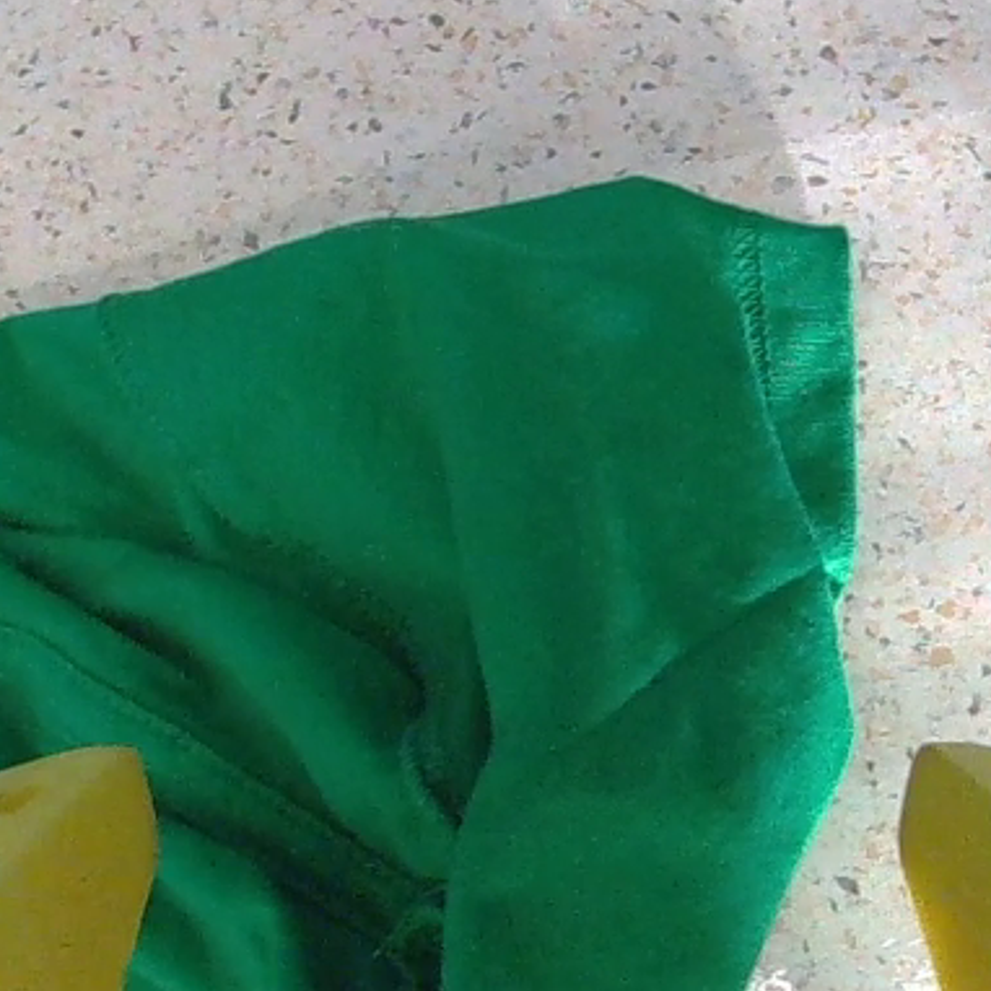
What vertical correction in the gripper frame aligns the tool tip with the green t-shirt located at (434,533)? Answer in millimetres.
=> down by 22
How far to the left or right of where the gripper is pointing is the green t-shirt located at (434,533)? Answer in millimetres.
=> left by 15
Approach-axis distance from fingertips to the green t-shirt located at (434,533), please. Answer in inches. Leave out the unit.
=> 3.1
